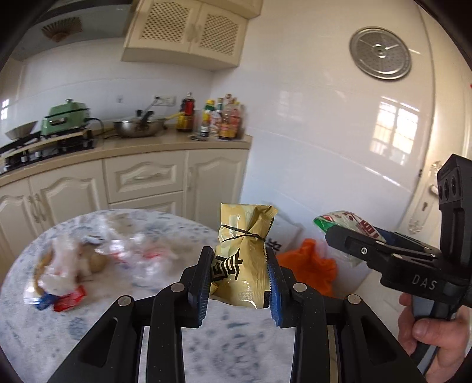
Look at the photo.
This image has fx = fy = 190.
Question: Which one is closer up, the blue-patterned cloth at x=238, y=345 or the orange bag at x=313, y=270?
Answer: The blue-patterned cloth.

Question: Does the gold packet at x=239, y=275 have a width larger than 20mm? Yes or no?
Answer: Yes.

